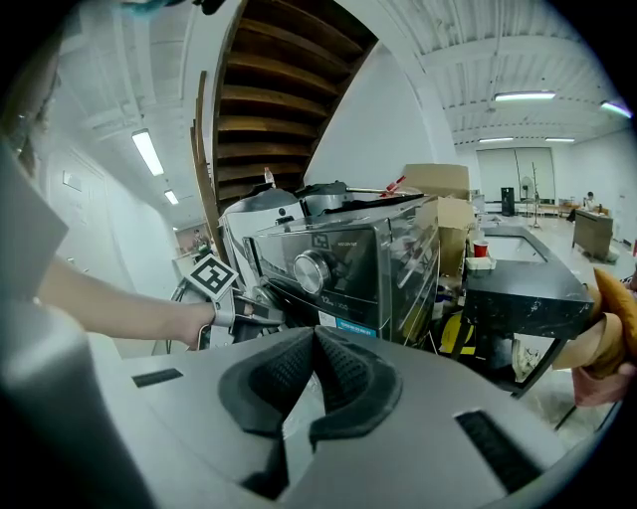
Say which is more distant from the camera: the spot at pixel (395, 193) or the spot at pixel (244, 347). spot at pixel (395, 193)
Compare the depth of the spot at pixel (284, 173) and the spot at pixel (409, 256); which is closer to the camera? spot at pixel (409, 256)
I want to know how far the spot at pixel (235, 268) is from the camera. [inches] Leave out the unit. 43.5
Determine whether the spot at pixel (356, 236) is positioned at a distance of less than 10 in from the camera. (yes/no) yes
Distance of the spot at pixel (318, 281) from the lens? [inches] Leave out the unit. 8.0
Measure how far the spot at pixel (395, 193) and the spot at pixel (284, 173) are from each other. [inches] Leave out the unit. 60.5
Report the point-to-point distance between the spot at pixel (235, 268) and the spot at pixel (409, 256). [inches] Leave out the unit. 47.0
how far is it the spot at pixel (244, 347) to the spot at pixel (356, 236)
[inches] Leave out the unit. 5.7
